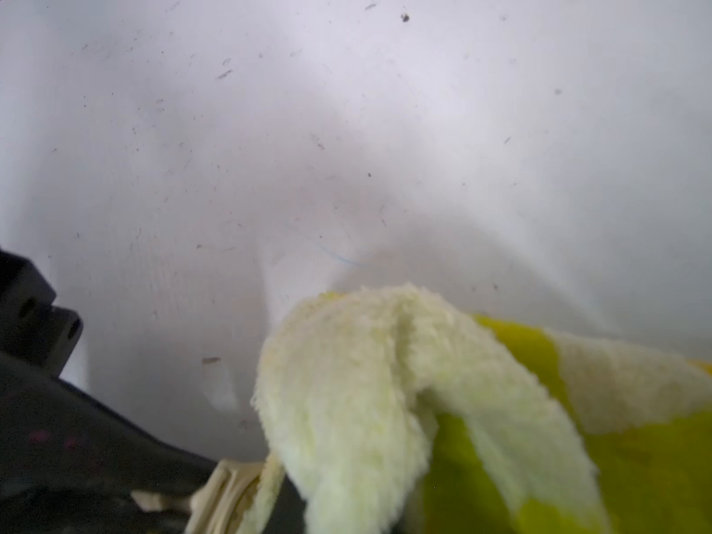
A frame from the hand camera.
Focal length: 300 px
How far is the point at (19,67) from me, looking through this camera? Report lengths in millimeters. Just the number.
201
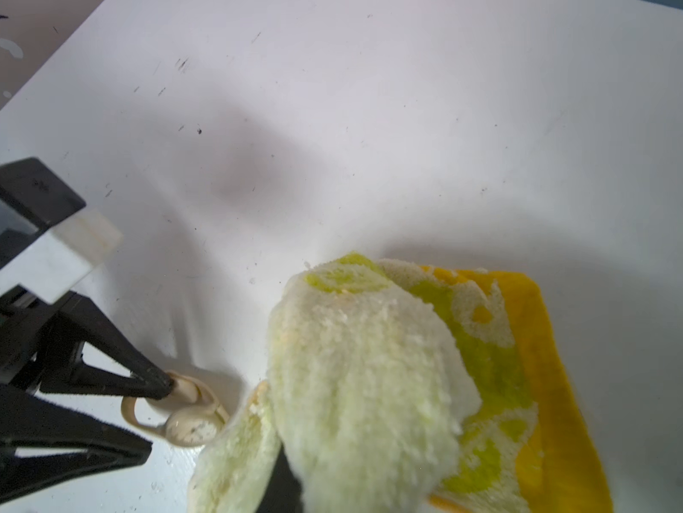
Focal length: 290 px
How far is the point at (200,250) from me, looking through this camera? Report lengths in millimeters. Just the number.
226
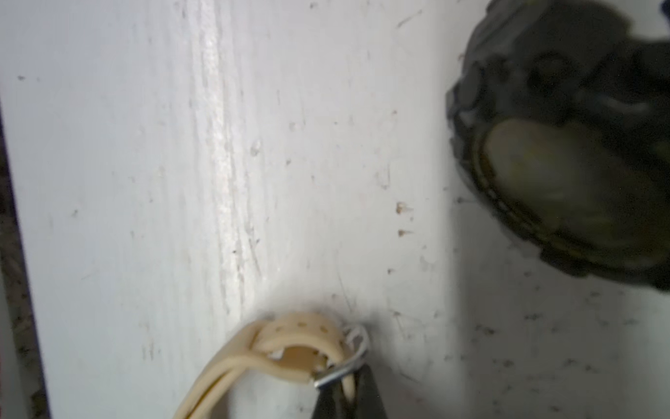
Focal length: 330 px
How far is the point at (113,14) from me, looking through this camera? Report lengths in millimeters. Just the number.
92
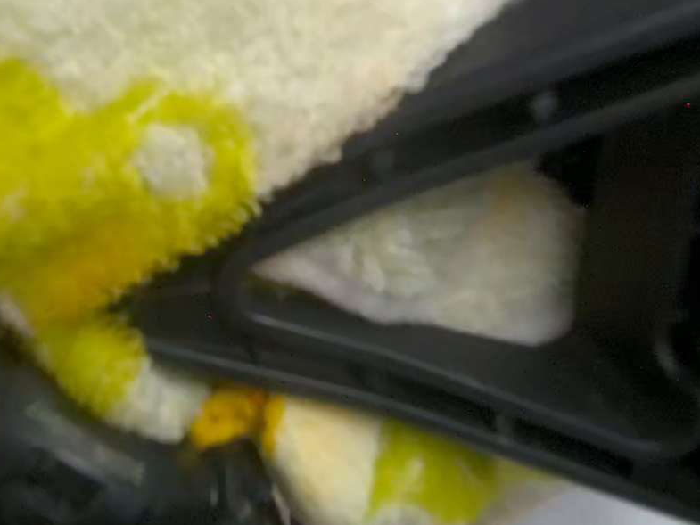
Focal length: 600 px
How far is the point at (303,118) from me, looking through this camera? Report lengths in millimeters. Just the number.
55
